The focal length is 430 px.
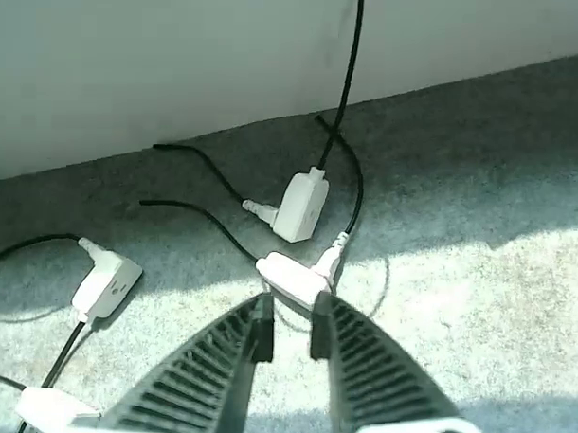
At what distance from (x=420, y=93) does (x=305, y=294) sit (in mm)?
202

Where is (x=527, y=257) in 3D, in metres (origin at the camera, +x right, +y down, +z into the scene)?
(0.167, 0.029, 0.295)

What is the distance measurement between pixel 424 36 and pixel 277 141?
14.4 cm

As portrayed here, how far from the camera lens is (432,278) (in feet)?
0.997

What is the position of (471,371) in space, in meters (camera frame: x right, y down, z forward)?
(0.119, 0.102, 0.276)

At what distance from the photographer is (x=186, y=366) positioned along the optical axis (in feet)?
0.316

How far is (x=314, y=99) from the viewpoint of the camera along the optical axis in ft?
1.211

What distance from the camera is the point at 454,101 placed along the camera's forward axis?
0.353 m

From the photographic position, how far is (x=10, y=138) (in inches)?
15.17

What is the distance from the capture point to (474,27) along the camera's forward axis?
31.3 cm

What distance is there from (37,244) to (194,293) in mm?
164

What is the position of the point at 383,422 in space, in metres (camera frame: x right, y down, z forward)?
(0.018, 0.039, 0.081)

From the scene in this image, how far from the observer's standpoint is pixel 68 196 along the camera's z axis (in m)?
0.407

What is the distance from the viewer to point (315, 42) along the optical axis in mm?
314

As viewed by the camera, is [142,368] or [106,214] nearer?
[142,368]

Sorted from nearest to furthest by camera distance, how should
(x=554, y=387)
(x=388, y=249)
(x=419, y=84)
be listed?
(x=554, y=387) < (x=388, y=249) < (x=419, y=84)

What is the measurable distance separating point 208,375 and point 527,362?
253 millimetres

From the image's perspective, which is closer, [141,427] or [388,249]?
[141,427]

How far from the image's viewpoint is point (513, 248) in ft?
0.980

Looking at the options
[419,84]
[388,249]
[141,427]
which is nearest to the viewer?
[141,427]

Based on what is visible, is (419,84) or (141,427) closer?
(141,427)

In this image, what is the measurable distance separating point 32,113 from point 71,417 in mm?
238

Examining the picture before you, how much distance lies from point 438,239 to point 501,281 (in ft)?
0.168
